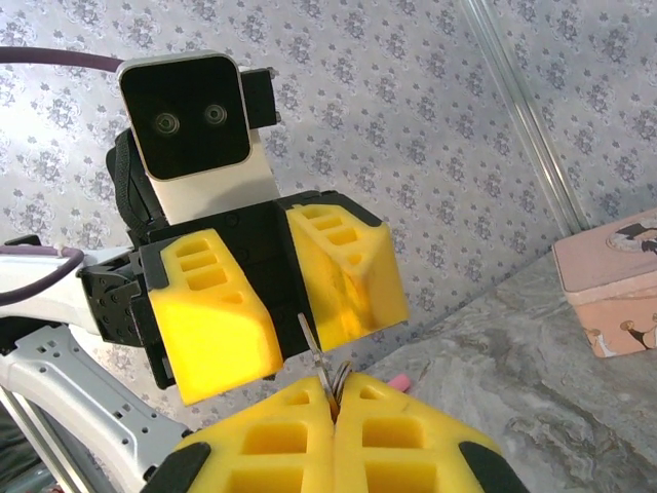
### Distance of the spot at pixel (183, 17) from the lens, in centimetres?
about 65.2 cm

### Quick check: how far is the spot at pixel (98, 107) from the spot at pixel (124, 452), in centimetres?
about 48.9 cm

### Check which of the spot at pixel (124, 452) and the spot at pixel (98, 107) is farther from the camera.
the spot at pixel (98, 107)

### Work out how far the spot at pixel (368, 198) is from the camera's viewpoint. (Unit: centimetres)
about 73.4 cm

